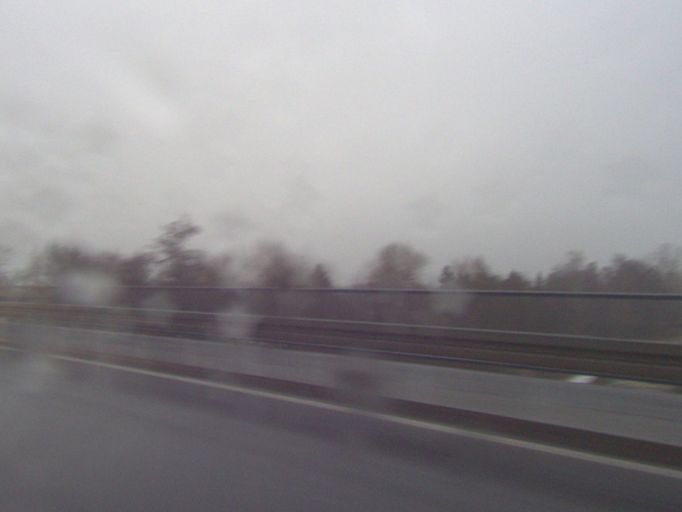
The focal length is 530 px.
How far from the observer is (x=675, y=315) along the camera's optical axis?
5.83 metres

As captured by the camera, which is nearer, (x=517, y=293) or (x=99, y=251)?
(x=517, y=293)

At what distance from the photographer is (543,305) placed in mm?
6586

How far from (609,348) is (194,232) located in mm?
33528

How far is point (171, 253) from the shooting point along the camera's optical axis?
117 ft

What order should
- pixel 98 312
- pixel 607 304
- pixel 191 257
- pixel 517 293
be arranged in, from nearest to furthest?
pixel 607 304, pixel 517 293, pixel 98 312, pixel 191 257

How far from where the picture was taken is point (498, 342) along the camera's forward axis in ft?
18.0

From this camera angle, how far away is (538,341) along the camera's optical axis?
17.5ft

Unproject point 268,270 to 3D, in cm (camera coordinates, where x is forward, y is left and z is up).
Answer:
(3820, 525, -101)

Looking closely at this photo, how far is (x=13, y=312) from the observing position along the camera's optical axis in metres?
11.0

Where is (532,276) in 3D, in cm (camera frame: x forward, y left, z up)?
(656, -218, -23)

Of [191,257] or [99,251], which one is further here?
[99,251]

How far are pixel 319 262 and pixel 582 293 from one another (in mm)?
31310

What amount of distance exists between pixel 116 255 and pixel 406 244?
41.8 m

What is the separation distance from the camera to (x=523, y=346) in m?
5.38

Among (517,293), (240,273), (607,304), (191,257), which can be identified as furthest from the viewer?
(191,257)

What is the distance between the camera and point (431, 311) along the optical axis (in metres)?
6.88

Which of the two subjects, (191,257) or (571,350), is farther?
(191,257)

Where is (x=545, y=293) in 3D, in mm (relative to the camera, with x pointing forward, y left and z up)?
(6497, -2306, -416)

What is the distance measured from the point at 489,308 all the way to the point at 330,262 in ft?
103

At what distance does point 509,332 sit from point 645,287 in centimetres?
160

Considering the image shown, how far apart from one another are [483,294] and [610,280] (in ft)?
4.31

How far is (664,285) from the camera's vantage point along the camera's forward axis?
19.4 feet
